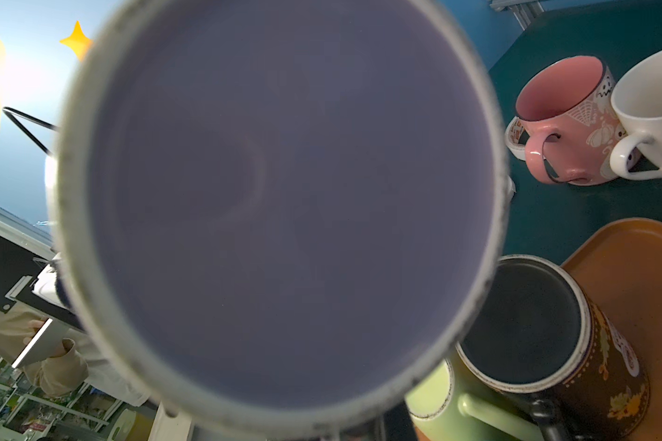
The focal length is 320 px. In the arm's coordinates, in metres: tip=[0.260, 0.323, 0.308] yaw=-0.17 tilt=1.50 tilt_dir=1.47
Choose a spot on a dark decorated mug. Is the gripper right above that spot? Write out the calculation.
Dark decorated mug: pixel (557, 339)
Where the gripper would land: below the image
Offset right in the image ≈ 0.044 m
Offset up in the image ≈ 0.083 m
Image right, in the arm's axes = (cos(yaw), sin(yaw)) = (cos(-0.17), sin(-0.17)) = (0.986, -0.169)
Image up, in the arm's axes = (-sin(yaw), cos(yaw)) = (0.169, 0.986)
Move = offset right × image right + offset up × image up = 0.044 × (0.986, -0.169) + 0.083 × (0.169, 0.986) = (0.057, 0.074) m
Goal = tip + move = (0.260, 0.323) + (0.057, 0.074) = (0.317, 0.397) m
Distance to move = √(0.057² + 0.074²) = 0.093 m
Lined up (within 0.02 m)? 0.093 ≥ 0.02, so no
